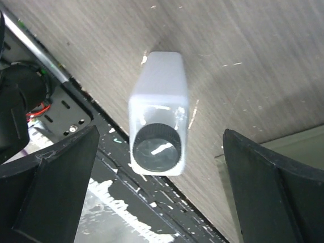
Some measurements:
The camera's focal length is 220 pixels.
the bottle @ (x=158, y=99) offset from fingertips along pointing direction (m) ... 0.02
